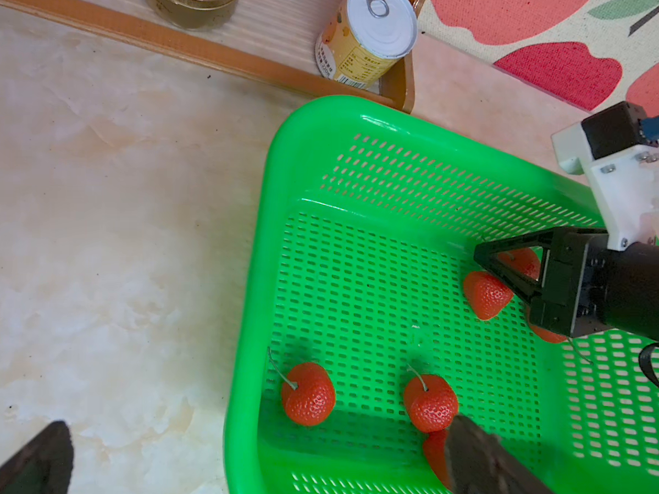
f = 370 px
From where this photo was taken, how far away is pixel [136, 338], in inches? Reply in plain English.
Pixel [136, 338] sits 9.6 in from the camera.
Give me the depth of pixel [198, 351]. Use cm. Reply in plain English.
From where the picture was taken, pixel [198, 351] is about 26.2 cm away.
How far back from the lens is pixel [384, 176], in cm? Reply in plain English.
Pixel [384, 176] lies at roughly 31.3 cm from the camera.
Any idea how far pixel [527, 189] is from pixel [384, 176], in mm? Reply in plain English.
A string stretched from pixel [527, 189] to pixel [384, 176] would measure 114 mm.
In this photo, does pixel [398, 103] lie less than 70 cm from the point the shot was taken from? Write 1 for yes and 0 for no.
1
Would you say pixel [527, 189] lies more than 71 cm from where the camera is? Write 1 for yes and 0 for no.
0
